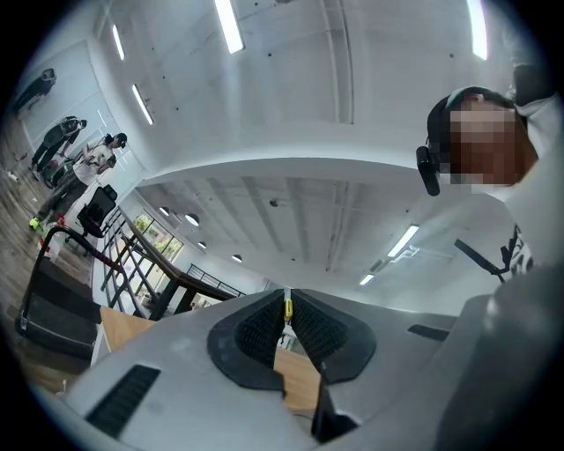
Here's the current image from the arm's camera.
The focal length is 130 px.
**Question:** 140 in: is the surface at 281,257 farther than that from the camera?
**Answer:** yes

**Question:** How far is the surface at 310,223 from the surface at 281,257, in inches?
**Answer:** Best guess: 134.7 in.

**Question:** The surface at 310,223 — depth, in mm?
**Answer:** Roughly 3989 mm.

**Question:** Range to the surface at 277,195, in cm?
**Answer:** That's 368.6 cm.

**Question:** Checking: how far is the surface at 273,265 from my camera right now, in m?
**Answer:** About 6.633 m.

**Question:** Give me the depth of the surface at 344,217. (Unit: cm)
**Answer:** It's roughly 311.0 cm from the lens.

